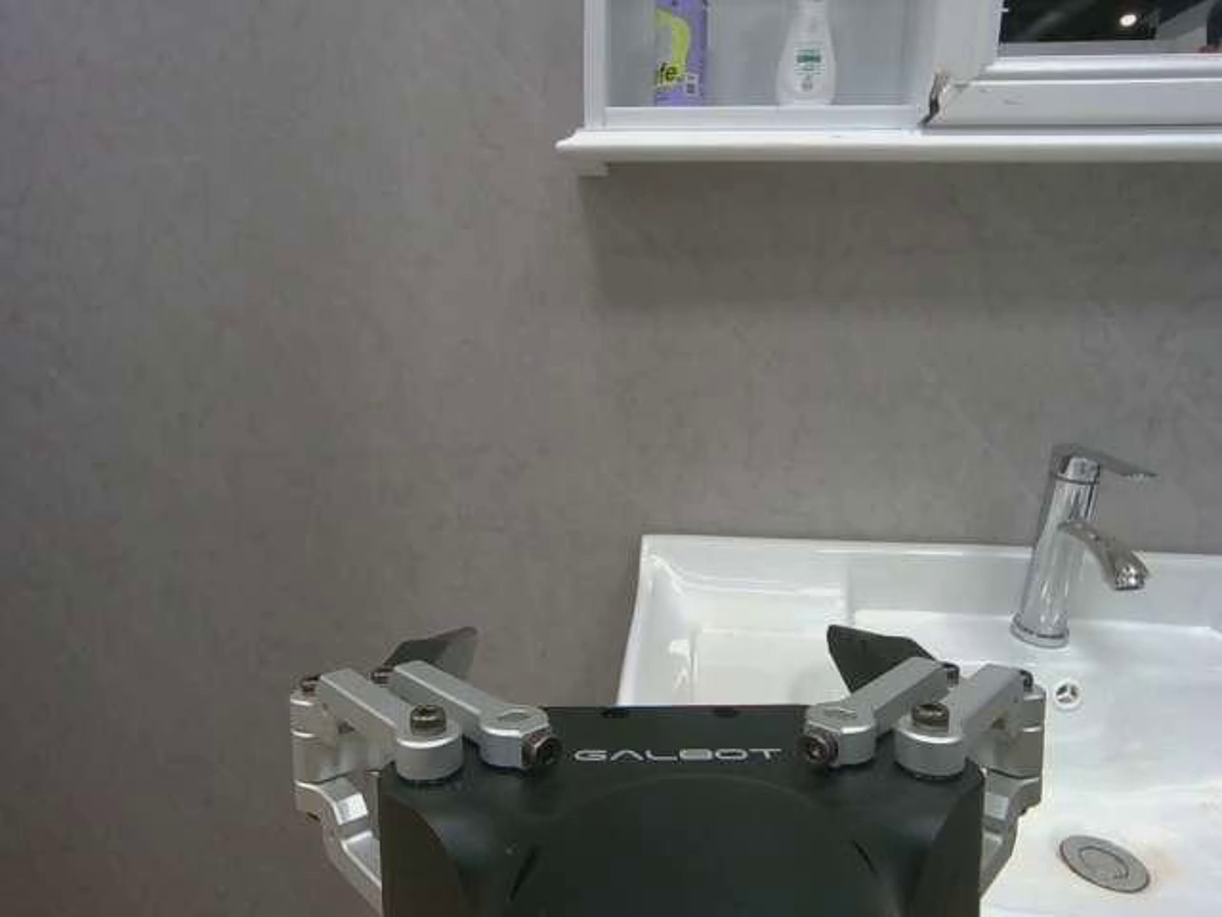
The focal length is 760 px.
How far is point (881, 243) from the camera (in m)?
0.723
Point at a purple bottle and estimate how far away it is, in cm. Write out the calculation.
Position in the image: (684, 27)
Opposite edges: (655, 53), (705, 53)
Apparent size = 705 - 655 = 50 px
Actual size ≈ 4.1 cm
Distance = focal length · actual size / apparent size = 760 · 4.1 / 50 = 62.3 cm
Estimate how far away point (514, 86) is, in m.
0.722
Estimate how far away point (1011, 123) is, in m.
0.590
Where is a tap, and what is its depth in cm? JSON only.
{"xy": [1066, 530], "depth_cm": 67.6}
